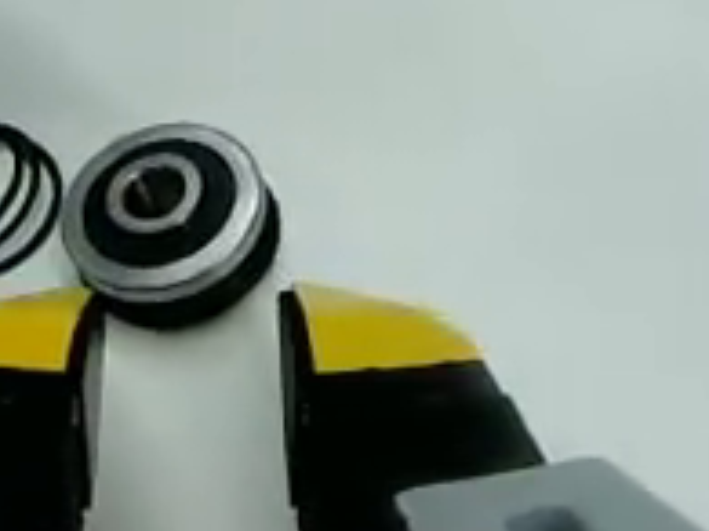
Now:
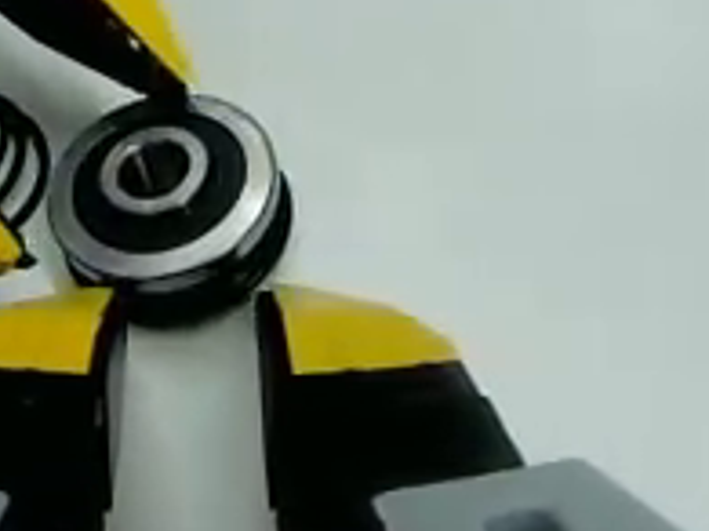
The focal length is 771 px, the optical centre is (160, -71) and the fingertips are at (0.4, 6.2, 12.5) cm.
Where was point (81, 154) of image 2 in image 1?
[89, 180]
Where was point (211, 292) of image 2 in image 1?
[205, 300]
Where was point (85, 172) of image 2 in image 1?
[93, 196]
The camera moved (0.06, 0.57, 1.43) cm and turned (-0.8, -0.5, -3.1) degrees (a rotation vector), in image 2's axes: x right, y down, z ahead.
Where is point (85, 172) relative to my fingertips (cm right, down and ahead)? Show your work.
Match in image 1: (93, 196)
Lens distortion: small
Corrected for the turn = (93, 196) rotated by (0.8, 0.5, 3.1) degrees = (86, 180)
Parallax in y = 180 − 172 = 8 px, too small to triangulate
Depth ≈ 13.5 cm
Right of the camera ≈ -1.4 cm
Down from the camera ≈ 4.4 cm
From the fingertips = (right, down, depth) − fingertips = (-1.4, 4.4, 13.5) − (0.4, 6.2, 12.5) = (-1.8, -1.8, 1.0) cm
Would closing now pinch that exact spot? maybe
